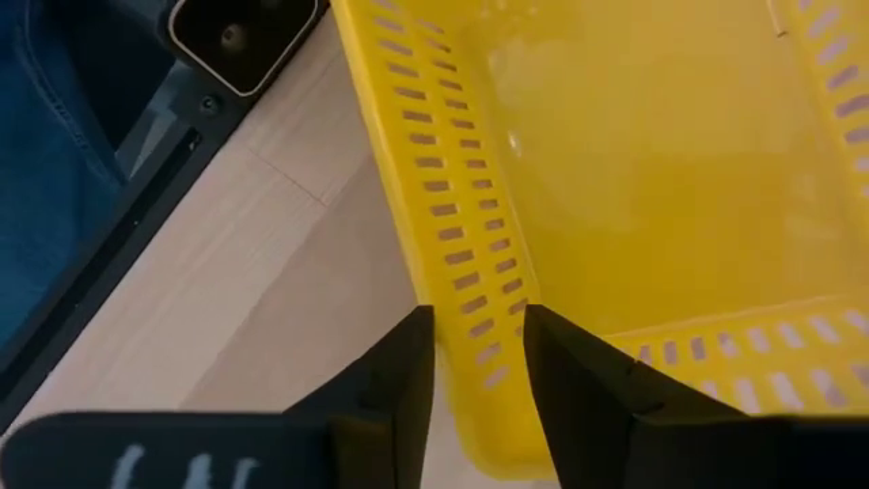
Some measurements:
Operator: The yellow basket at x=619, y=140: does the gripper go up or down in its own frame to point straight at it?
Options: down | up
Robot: up
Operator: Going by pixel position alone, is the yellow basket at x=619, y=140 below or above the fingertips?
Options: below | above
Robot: above
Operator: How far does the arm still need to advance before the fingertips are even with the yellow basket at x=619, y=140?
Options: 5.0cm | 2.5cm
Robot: 5.0cm
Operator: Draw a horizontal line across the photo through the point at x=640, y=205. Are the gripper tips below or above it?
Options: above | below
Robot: below
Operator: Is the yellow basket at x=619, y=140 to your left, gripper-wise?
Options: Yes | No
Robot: No
